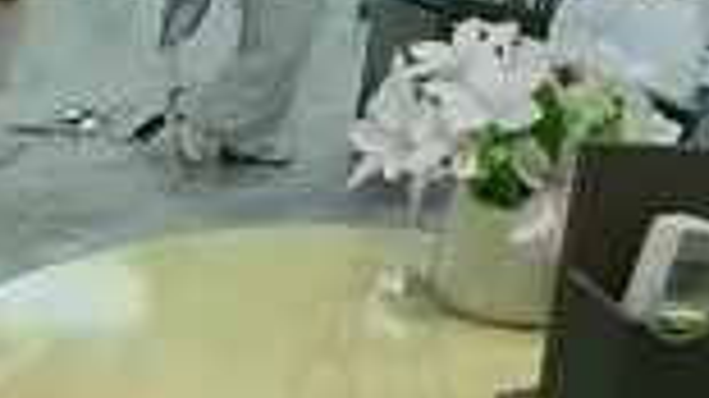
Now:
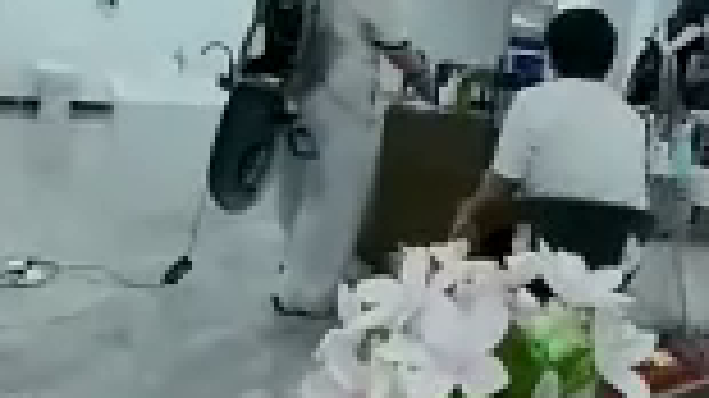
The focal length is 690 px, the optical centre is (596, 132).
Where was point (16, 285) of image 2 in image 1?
[70, 133]
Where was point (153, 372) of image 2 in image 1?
[196, 218]
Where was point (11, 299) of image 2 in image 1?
[64, 145]
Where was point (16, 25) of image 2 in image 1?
out of view
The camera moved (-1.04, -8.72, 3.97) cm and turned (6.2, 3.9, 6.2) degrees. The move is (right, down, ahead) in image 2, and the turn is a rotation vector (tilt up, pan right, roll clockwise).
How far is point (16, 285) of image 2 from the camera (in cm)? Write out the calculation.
Match in image 1: (70, 133)
Lens distortion: too large to triangulate
Depth: about 205.7 cm
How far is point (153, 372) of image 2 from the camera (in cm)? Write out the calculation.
Match in image 1: (196, 218)
Lens distortion: too large to triangulate
Depth: about 177.6 cm
